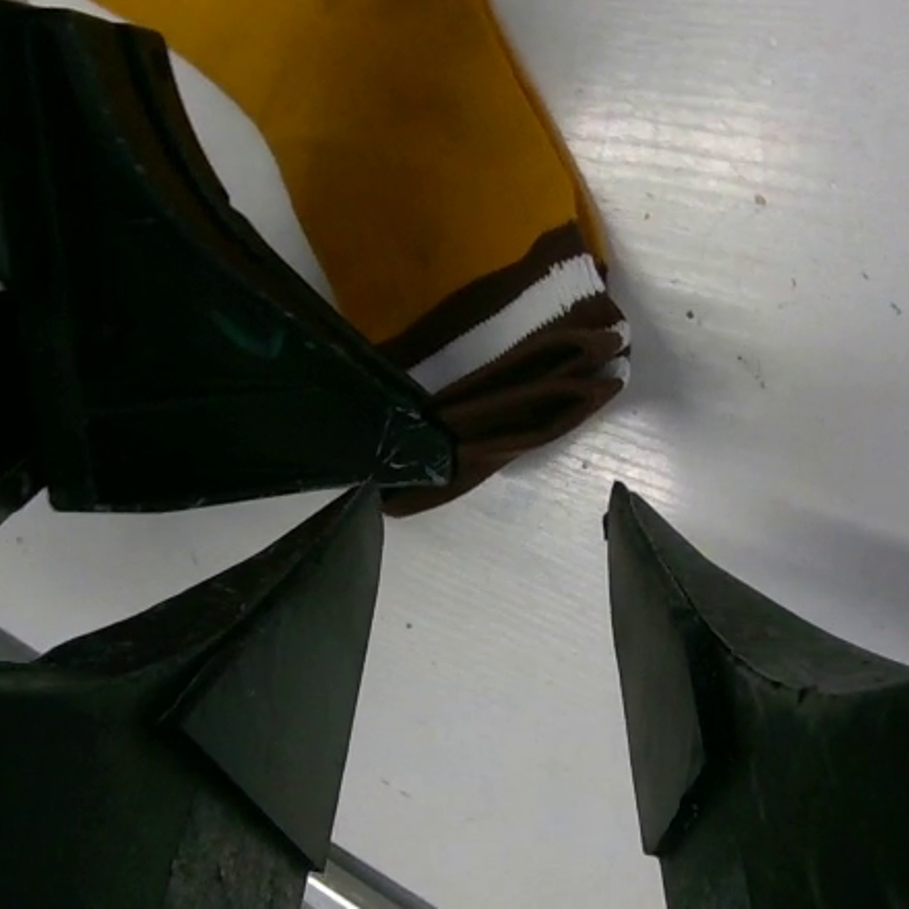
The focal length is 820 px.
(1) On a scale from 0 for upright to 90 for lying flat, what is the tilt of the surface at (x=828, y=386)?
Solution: 90°
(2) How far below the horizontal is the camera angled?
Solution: 57°
